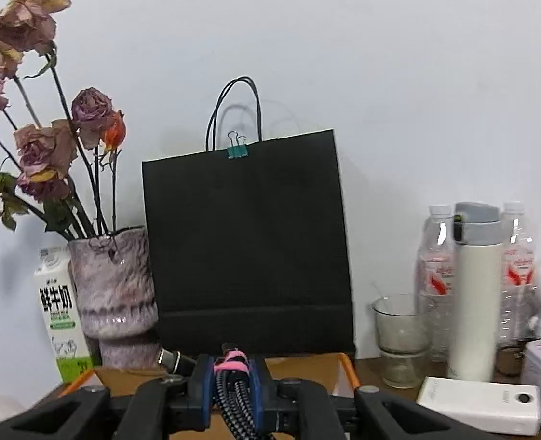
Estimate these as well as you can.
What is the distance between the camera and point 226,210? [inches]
17 in.
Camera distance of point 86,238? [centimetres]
45 cm.
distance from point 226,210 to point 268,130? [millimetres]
155 mm.
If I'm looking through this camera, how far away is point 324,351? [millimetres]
416 mm.
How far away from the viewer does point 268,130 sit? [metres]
0.52 m.
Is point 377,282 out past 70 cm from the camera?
No.
